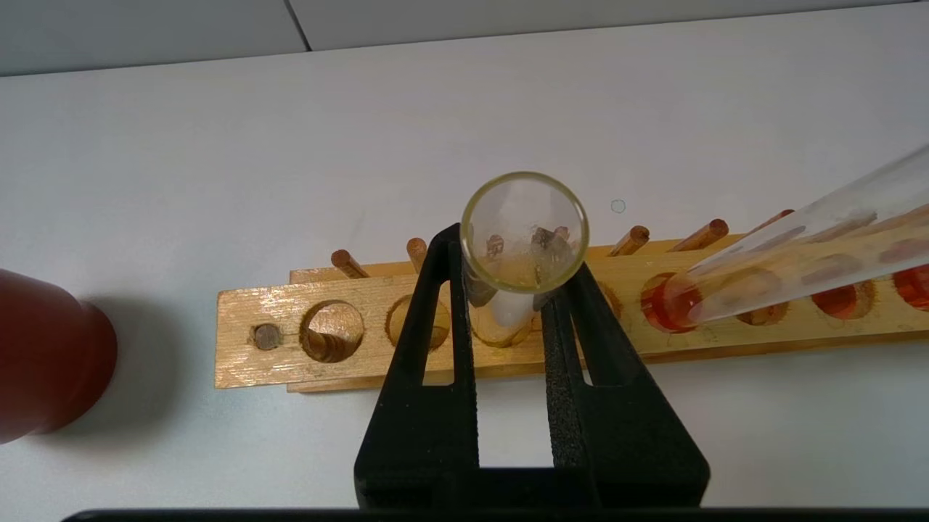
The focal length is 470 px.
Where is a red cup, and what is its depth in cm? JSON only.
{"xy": [56, 330], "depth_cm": 20.0}
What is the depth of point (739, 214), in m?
0.265
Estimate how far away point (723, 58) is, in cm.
29.8
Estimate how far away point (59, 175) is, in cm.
29.4
